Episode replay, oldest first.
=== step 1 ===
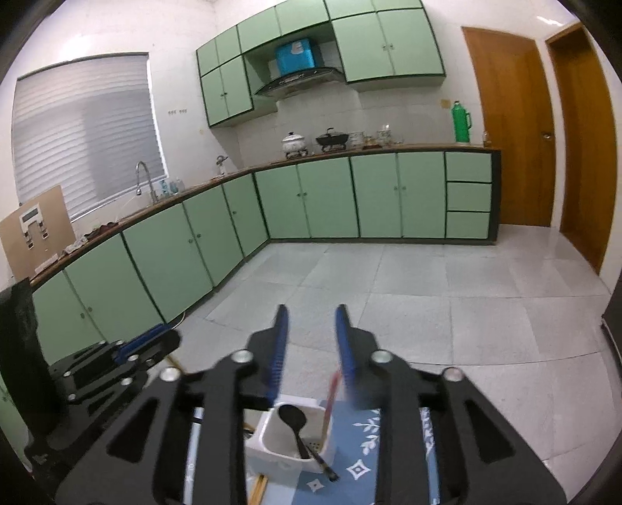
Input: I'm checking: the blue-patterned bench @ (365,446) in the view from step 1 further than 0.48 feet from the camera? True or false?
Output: True.
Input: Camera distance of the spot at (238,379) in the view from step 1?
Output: Estimated at 0.2 feet.
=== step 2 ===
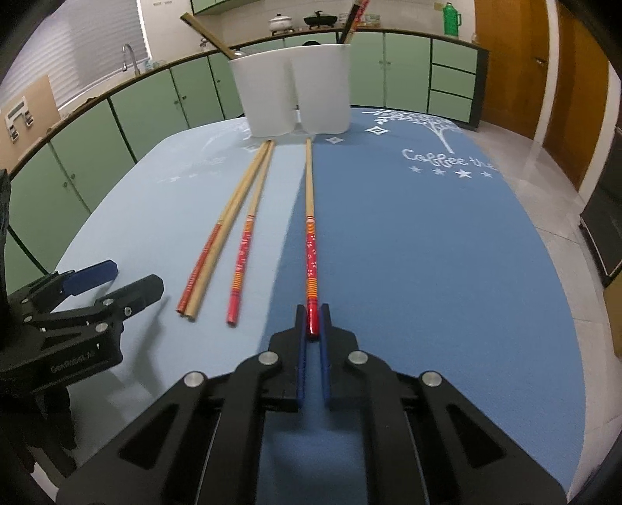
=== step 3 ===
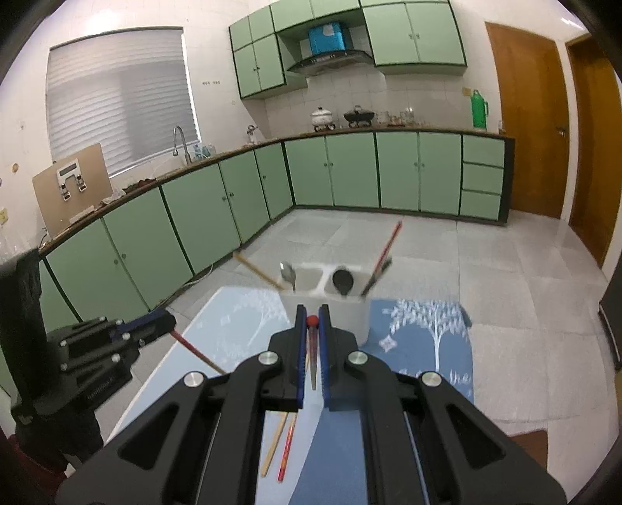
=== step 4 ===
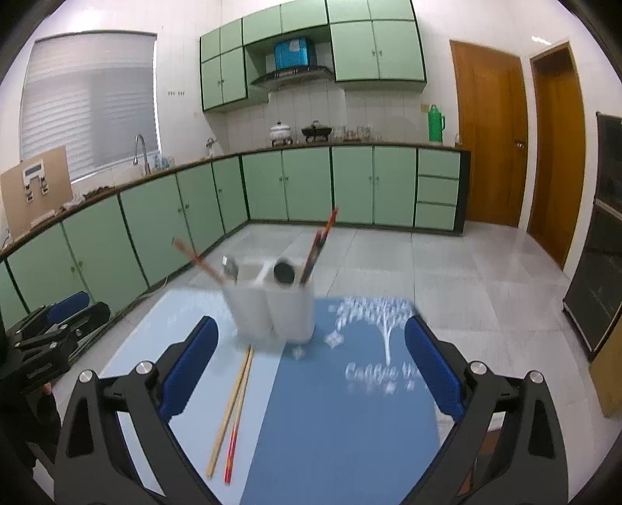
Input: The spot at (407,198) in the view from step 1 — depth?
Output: Roughly 5.6 feet.
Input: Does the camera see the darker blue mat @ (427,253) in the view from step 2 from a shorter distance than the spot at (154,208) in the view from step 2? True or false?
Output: True.
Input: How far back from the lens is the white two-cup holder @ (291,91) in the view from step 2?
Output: Somewhere near 0.8 feet.
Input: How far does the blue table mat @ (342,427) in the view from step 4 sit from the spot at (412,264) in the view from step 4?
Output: About 4.8 feet.
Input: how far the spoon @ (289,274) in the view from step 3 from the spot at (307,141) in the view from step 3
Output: Somewhere around 6.6 feet.
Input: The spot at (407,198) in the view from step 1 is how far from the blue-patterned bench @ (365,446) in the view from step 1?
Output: It comes to 5.7 feet.
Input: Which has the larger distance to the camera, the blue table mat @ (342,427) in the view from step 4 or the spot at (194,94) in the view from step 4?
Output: The spot at (194,94) in the view from step 4 sits farther back.
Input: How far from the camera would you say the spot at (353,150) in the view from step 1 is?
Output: It's 5.8 feet away.
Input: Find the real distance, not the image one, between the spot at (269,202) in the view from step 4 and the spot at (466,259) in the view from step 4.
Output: The distance is about 6.1 feet.
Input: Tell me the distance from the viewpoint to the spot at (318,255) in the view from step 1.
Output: Estimated at 6.5 feet.
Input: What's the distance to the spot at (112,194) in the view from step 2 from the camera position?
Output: Its depth is about 0.9 feet.
